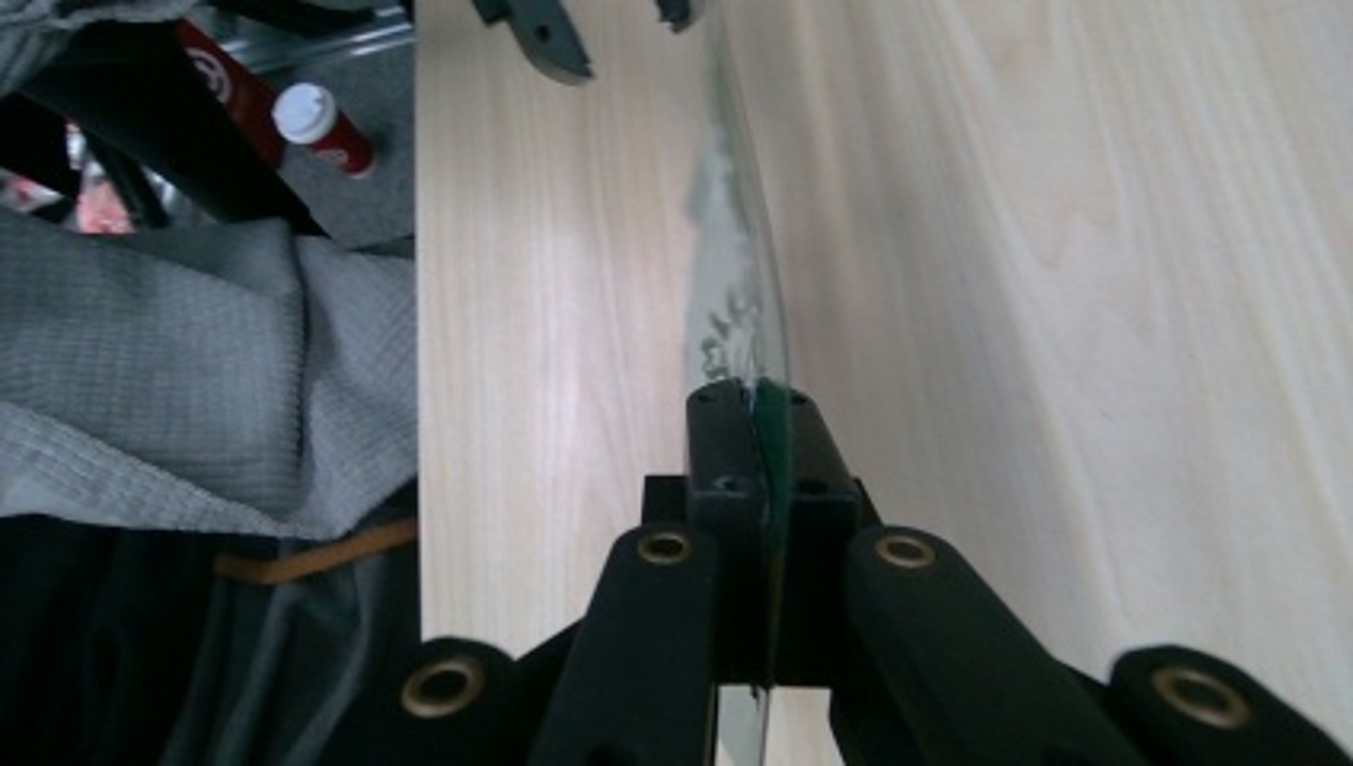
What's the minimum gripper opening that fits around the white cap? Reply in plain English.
I'd put it at 0.089 meters.
